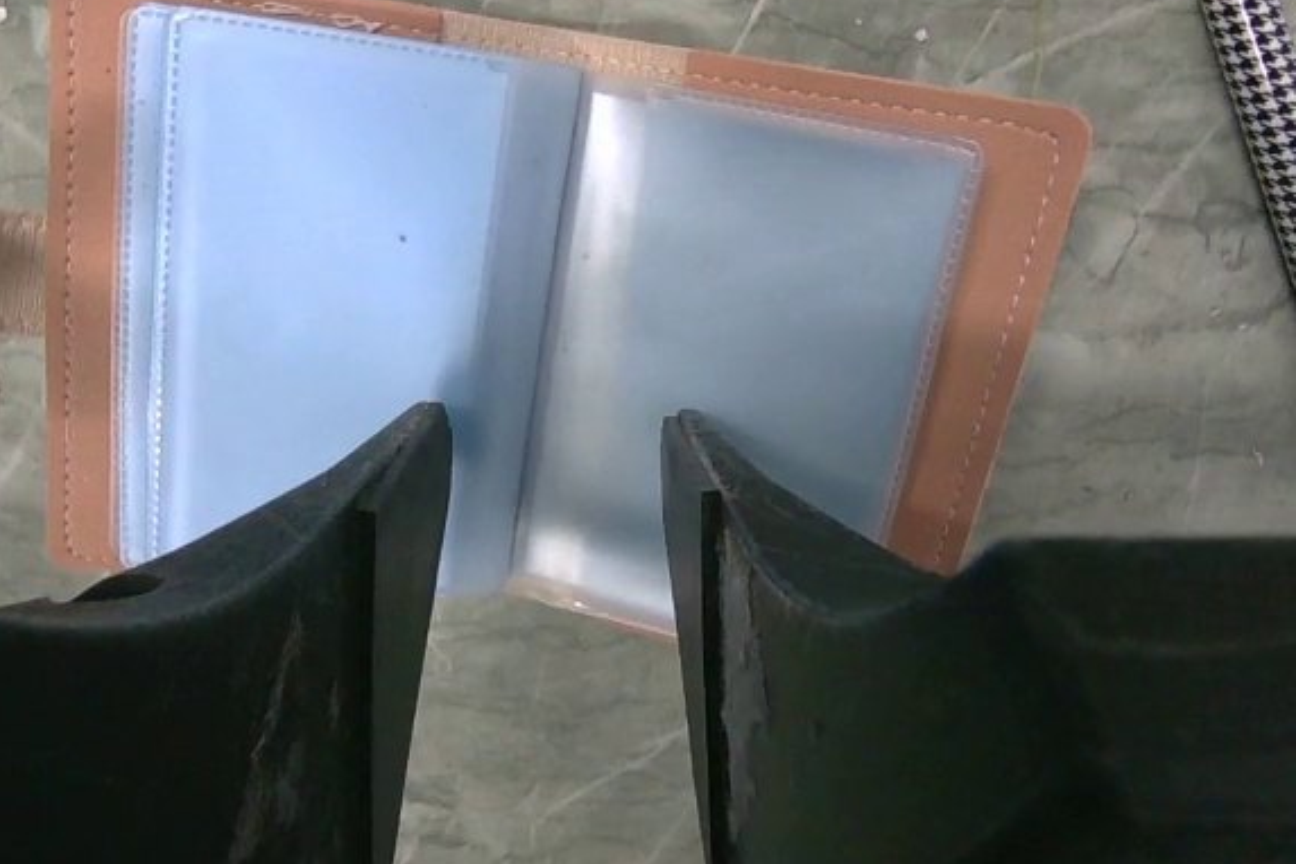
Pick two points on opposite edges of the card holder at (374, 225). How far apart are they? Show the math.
Physical size ~ 13.7 cm
Opposite edges: (120, 279), (926, 382)
Size in the image = sqrt((926 - 120)**2 + (382 - 279)**2) = 813 px
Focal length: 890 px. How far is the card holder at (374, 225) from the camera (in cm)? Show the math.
Depth = focal length * physical size / size in the image = 890 * 13.7 / 813 = 15.0 cm
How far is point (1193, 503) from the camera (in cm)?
16.2
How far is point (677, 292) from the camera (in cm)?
15.0
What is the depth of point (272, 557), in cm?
8.6
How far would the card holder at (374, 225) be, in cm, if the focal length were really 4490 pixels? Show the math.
Depth = focal length * physical size / size in the image = 4490 * 13.7 / 813 = 75.7 cm
